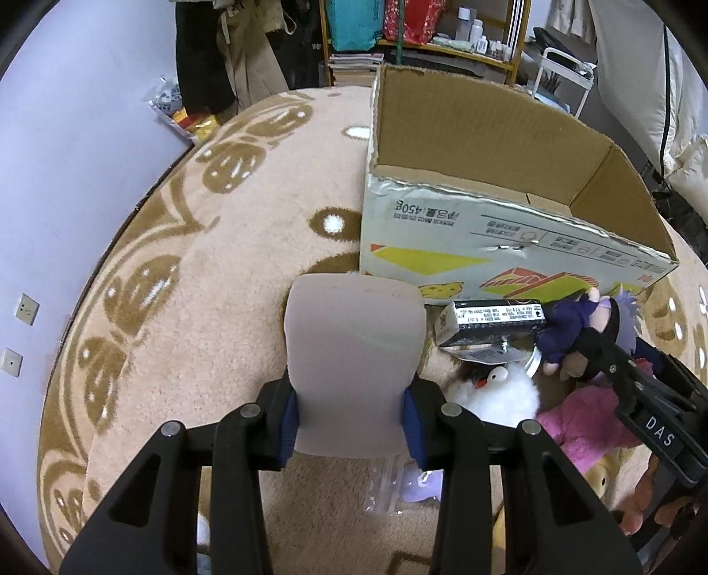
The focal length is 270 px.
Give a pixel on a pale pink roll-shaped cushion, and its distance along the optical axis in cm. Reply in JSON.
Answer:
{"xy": [352, 367], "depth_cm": 8.9}

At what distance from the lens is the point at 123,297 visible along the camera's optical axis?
0.209 metres

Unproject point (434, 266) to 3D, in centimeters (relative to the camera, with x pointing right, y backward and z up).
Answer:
(4.3, -13.5, 1.1)

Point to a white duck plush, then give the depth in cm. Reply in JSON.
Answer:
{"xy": [500, 390], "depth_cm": 12.3}

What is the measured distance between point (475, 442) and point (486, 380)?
0.091 m

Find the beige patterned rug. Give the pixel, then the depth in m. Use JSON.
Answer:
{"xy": [220, 287], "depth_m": 0.202}

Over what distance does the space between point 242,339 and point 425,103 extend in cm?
22.7

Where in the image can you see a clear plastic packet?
[384,486]

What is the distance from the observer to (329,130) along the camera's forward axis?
30.2 cm

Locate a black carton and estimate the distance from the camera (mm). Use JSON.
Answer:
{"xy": [496, 320], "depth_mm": 140}

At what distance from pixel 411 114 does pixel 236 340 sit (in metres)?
0.222

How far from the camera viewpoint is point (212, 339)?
0.183 metres

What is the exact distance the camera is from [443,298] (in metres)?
0.170

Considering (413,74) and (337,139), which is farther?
(337,139)

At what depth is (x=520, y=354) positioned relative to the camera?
154 mm

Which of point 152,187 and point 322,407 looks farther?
point 152,187

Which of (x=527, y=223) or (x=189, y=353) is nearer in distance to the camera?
(x=527, y=223)

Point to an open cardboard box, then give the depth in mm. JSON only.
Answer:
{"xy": [500, 231], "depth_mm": 101}

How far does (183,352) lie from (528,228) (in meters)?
0.231

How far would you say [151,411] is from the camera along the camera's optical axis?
0.155 metres

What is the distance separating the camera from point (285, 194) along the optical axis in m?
0.247

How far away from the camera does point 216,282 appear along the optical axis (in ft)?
0.672

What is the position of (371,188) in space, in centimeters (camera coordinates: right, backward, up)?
(0.8, -9.4, 3.6)
